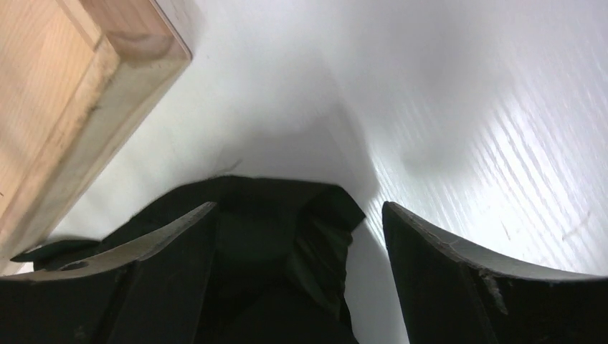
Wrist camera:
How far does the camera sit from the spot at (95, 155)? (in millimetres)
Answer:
239 mm
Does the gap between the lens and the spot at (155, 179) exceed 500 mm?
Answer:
no
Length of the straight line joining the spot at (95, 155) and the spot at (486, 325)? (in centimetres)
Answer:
26.8 cm
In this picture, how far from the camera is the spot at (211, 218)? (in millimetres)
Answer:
136 mm
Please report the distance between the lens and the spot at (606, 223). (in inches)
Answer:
5.7 in
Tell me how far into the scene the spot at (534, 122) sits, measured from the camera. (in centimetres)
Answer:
14.2 cm
